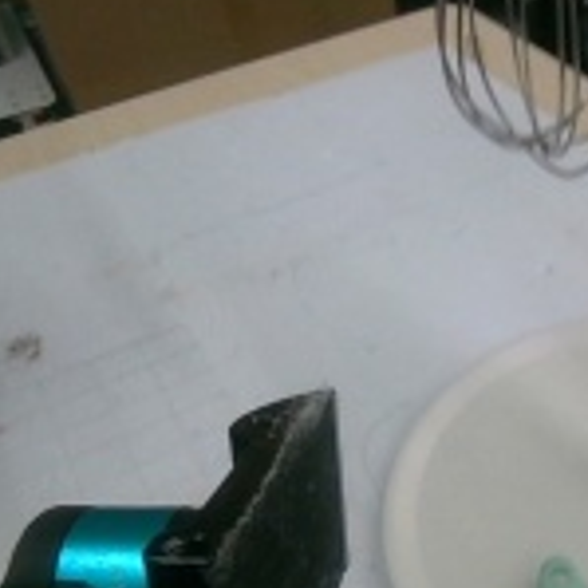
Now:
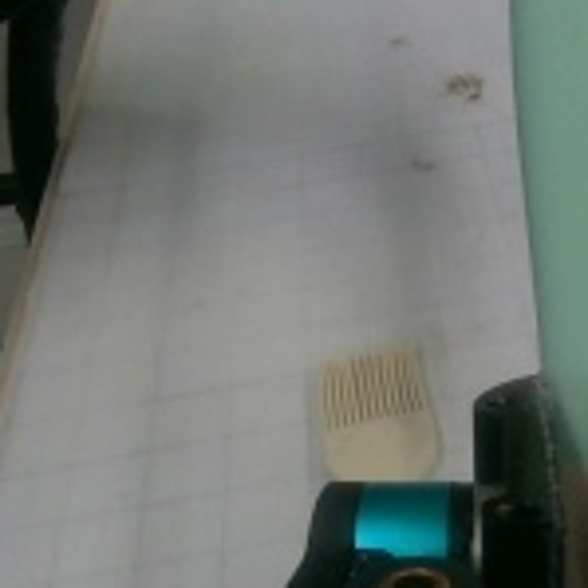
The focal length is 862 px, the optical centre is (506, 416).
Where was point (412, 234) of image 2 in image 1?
out of view
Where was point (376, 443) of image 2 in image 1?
out of view
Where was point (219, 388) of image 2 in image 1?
out of view
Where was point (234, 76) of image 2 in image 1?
out of view
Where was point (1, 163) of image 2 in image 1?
out of view
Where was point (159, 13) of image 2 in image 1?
out of view
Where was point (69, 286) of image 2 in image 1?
out of view
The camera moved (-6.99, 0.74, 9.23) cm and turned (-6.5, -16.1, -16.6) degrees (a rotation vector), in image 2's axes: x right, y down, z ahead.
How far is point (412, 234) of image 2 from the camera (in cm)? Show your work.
Match in image 1: out of view, so can't triangulate
Estimated depth ≈ 30.6 cm
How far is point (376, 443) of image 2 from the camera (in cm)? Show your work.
Match in image 1: out of view, so can't triangulate
Estimated depth ≈ 24.0 cm
